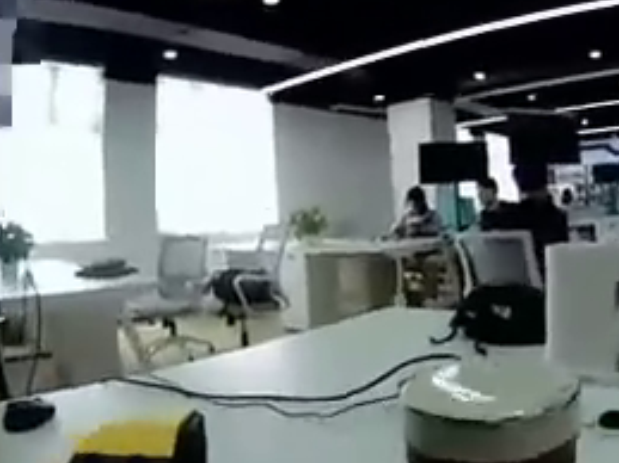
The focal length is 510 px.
how far apart the point at column 99, row 213 and the white canister @ column 584, row 306
A) 4.78 metres B) 2.60 metres
Answer: A
Measure how far the point at column 46, row 437 and the white table @ column 314, row 449 are from each other.
A) 0.19 metres B) 0.27 metres C) 0.37 metres
Answer: C
What depth would a depth sensor at the camera report for the white table @ column 314, row 449?
A) 0.12 metres B) 1.24 metres C) 0.57 metres D) 0.26 metres
Answer: C
